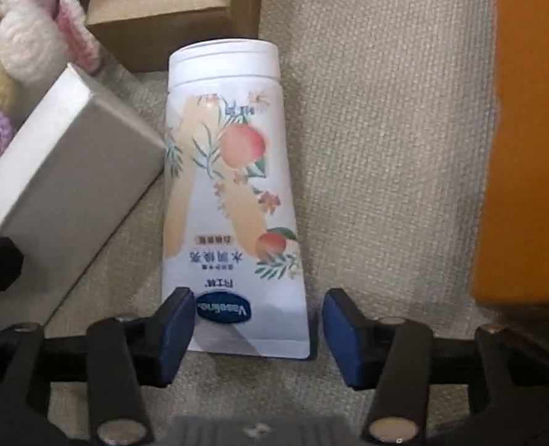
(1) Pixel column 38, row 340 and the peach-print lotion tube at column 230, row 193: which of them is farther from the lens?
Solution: peach-print lotion tube at column 230, row 193
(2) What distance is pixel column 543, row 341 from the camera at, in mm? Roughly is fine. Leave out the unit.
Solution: 144
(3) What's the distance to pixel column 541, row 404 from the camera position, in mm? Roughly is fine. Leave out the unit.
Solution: 60
